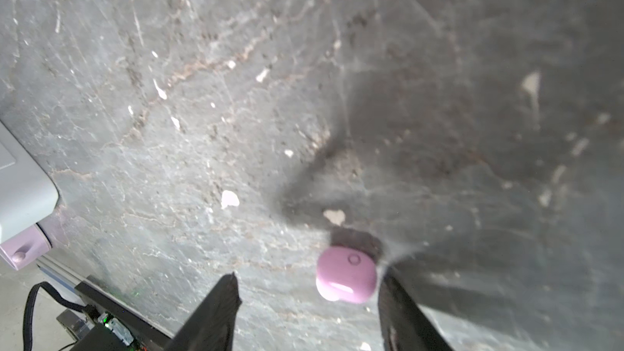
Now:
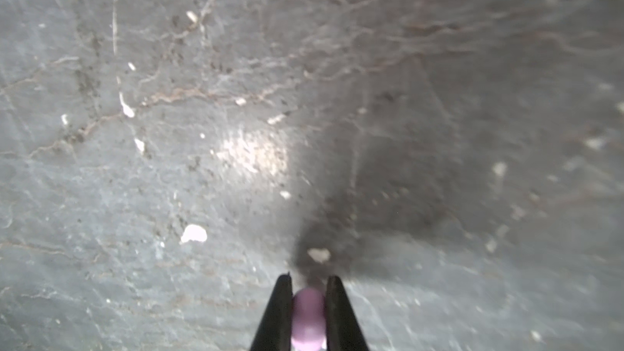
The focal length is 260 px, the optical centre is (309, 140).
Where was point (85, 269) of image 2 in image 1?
[170, 233]
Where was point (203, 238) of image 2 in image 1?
[236, 203]
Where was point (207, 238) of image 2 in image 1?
[239, 203]
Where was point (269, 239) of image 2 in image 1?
[287, 202]
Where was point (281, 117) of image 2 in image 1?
[266, 72]
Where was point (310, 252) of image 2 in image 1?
[326, 214]
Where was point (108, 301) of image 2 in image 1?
[189, 260]
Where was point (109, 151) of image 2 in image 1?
[159, 131]
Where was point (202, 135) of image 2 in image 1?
[212, 105]
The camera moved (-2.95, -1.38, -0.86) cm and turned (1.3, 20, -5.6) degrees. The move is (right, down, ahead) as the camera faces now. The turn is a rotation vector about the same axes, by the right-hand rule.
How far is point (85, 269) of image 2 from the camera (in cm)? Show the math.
Match in image 1: (170, 233)
Lens distortion: small, but non-square pixels can throw off triangulation
Depth ≈ 12.9 cm
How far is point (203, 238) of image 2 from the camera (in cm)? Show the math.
Match in image 1: (236, 203)
Lens distortion: small, but non-square pixels can throw off triangulation
Depth ≈ 10.6 cm
